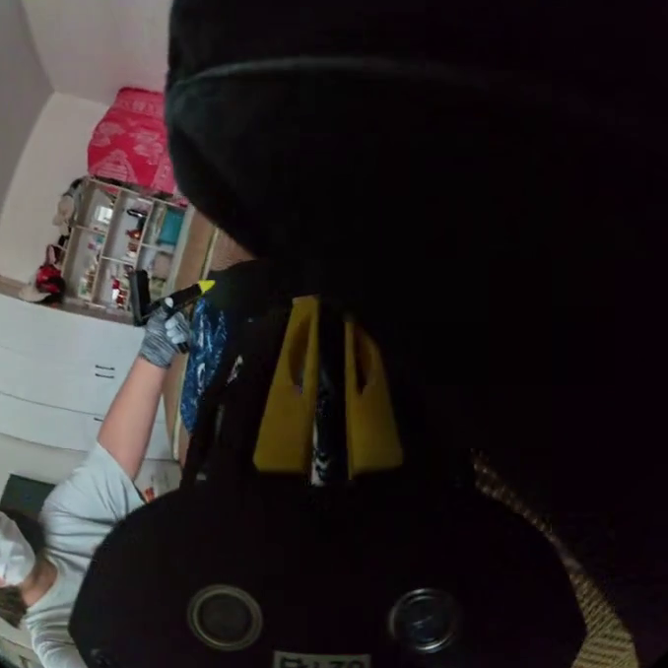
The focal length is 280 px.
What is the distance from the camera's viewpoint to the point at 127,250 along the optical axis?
269.6 cm

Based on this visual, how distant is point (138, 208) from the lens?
2626 millimetres

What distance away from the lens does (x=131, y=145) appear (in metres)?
2.100

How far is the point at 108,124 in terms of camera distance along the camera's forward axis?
190.6 cm

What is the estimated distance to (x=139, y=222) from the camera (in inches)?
105.58
